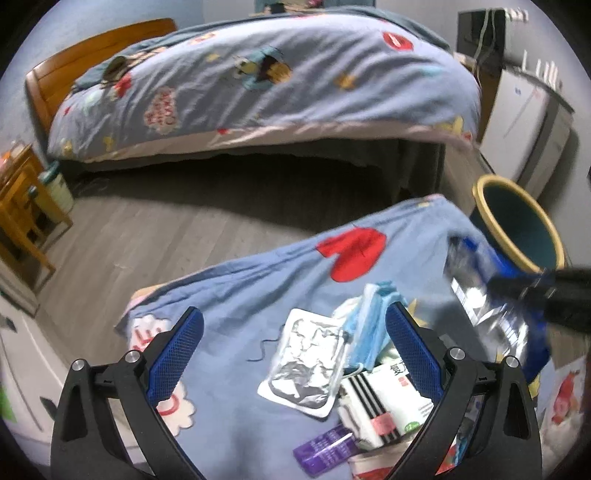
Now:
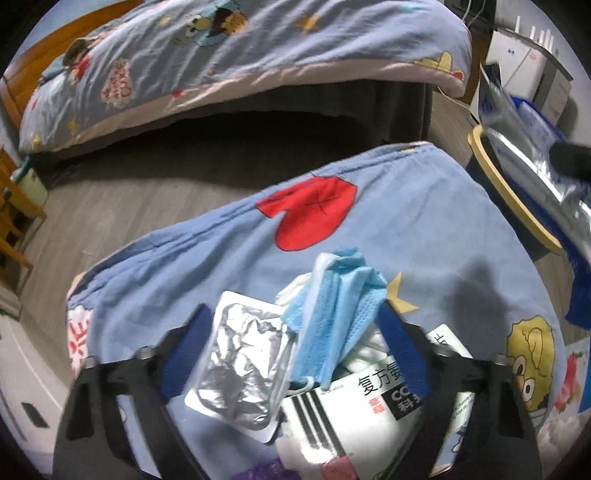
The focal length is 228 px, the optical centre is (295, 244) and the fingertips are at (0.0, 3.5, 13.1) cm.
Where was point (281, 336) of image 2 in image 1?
[338, 339]
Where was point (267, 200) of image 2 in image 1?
[323, 244]
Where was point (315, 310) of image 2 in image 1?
[367, 318]
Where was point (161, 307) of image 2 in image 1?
[240, 319]
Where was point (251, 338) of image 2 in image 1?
[317, 340]
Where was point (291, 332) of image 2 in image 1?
[346, 335]
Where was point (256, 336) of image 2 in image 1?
[321, 339]
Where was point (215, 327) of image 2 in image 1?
[286, 334]
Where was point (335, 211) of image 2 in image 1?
[371, 254]
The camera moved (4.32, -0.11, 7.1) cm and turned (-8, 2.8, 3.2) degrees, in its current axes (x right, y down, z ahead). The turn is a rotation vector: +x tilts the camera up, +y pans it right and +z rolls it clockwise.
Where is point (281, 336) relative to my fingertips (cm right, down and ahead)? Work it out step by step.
In image 1: (338, 339)
Lens distortion: too large to triangulate
Estimated depth ~ 13.8 cm
Right of the camera ~ -0.9 cm
Down from the camera ~ 5.9 cm
Offset = (right, down, depth) - fingertips = (-0.9, 5.9, 13.8) - (0.0, 3.5, 13.1) = (-0.9, 2.4, 0.7) cm
Is that point where the fingertips would close? no
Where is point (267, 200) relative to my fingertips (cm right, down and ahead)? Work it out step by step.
In image 1: (323, 244)
Lens distortion: small
Without the rotation = (323, 244) rotated by (8, -2.8, -3.2) degrees = (311, 211)
Parallax in x = 311 - 267 = 44 px
Pixels from centre = 311 - 295 = 16 px
Depth = (focal length * move right - pixels from centre * move ahead) / parallax = (228 * 4.32 - 16 * 7.1) / 44 = (984.96 - 113.6) / 44 = 871.36 / 44 = 19.8 cm
Right of the camera = (x - centre x) * depth / focal length = (267 - 295) * 19.8 / 228 = -2.4 cm
Down from the camera = (y - centre y) * depth / focal length = (200 - 244) * 19.8 / 228 = -3.8 cm
Offset = (right, down, depth) - fingertips = (-2.4, -3.8, 19.8) - (0.0, 3.5, 13.1) = (-2.4, -7.3, 6.7) cm
Is that point where the fingertips would close? no
